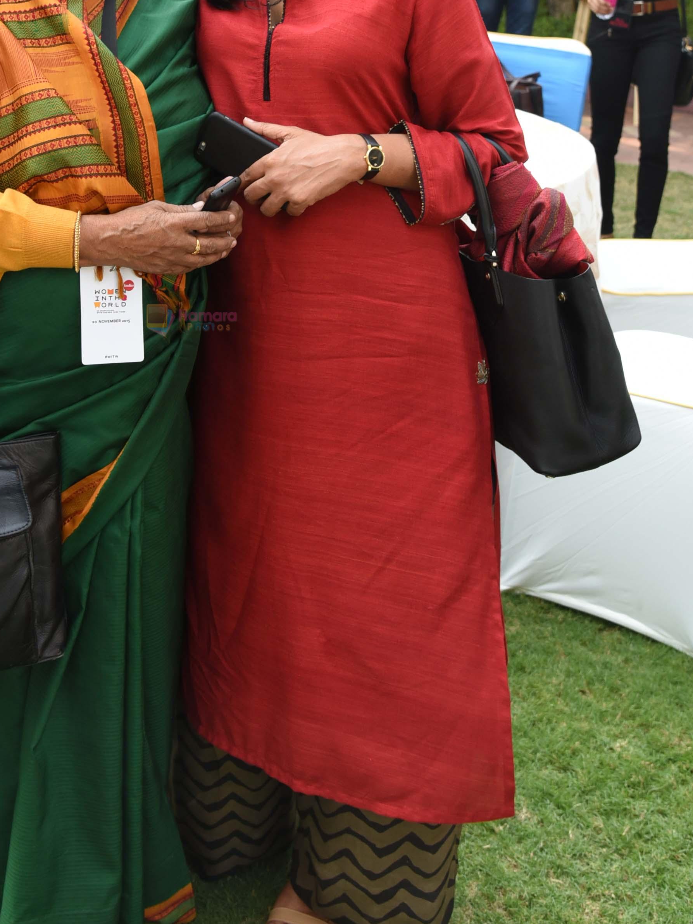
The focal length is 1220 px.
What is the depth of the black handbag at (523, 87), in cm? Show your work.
Edges: (502, 65), (543, 116)
Physical span ≈ 24.8 cm
Apparent span = √((543 - 502)² + (116 - 65)²) = 65 px
Distance = focal length × physical span / apparent span = 1220 × 24.8 / 65 = 465.5 cm
